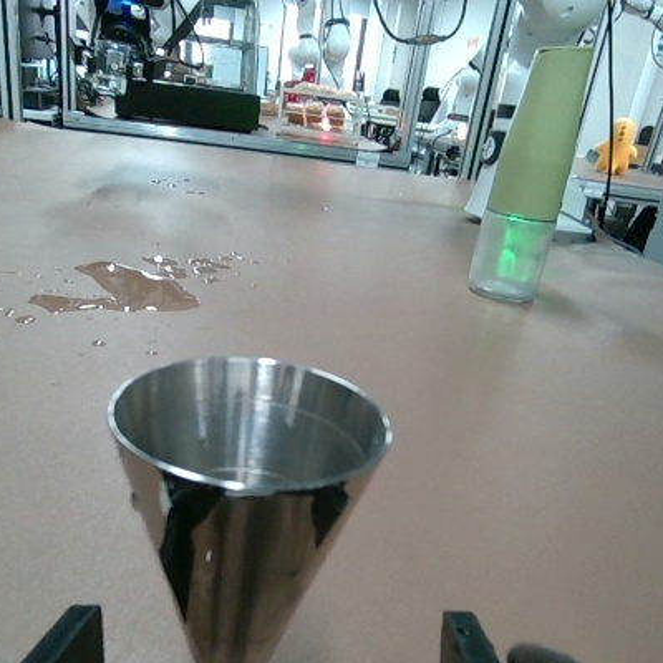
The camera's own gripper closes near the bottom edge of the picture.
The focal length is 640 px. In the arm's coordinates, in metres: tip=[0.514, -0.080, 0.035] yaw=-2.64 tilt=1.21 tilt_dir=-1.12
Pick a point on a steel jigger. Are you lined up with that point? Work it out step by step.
Steel jigger: pixel (249, 498)
Spot straight below the gripper: (271, 647)
Gap right in the picture: about -0.007 m
Gap up in the picture: about -0.044 m, ignoring height (the point only appears above the landing spot because of the viewpoint)
Picture right, in the arm's axes = (cos(yaw), sin(yaw)) = (cos(-2.64), sin(-2.64)) = (-0.877, -0.481)
Picture up, in the arm's axes = (-sin(yaw), cos(yaw)) = (0.481, -0.877)
Move = gap right * picture right + gap up * picture up = -0.007 * (-0.877, -0.481) + (-0.044) * (0.481, -0.877) = (-0.015, 0.042) m
New position = tip + move = (0.514, -0.080) + (-0.015, 0.042) = (0.499, -0.038) m
Length of the move = sqrt((-0.015)^2 + 0.042^2) = 0.045 m
Lined up (within 0.02 m)? 0.045 >= 0.02, so no
